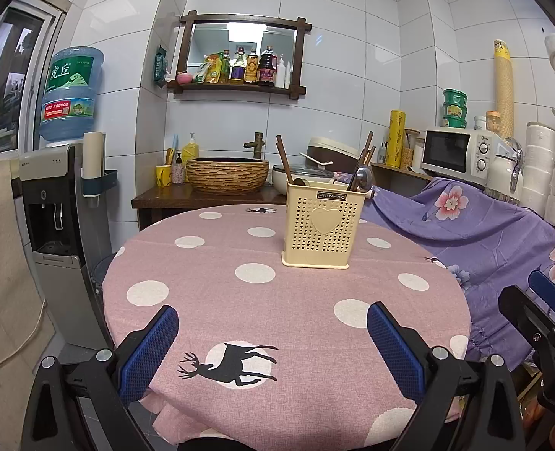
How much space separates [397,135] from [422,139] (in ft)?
0.579

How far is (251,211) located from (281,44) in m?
1.111

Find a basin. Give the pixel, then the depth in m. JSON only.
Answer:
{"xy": [227, 175], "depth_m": 0.898}

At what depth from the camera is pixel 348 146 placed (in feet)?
3.896

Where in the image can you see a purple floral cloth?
(477, 225)

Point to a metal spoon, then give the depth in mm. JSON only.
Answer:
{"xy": [363, 179], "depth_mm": 400}

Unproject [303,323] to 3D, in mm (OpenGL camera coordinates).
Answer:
(35, -130, -293)

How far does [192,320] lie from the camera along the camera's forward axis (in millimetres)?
273

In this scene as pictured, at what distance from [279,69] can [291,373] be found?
1.338 meters

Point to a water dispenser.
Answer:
[58,206]

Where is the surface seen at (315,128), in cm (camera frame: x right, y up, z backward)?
(23.0, 58.2, -130.9)

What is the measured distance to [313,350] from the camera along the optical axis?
247 mm

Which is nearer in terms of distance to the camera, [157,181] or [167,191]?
[167,191]

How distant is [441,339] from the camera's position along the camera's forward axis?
0.827 feet

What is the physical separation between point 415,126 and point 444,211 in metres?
0.739

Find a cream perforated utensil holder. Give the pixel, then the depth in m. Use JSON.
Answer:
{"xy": [322, 227], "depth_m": 0.416}

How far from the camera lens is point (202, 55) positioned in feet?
3.481

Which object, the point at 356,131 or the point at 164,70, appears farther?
the point at 356,131

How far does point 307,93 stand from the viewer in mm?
1230

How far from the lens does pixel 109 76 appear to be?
0.670 meters

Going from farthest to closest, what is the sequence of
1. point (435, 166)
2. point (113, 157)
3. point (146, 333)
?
point (435, 166)
point (113, 157)
point (146, 333)

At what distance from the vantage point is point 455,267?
0.605m

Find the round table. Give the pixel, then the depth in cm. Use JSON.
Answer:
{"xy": [205, 294], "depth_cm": 33.1}
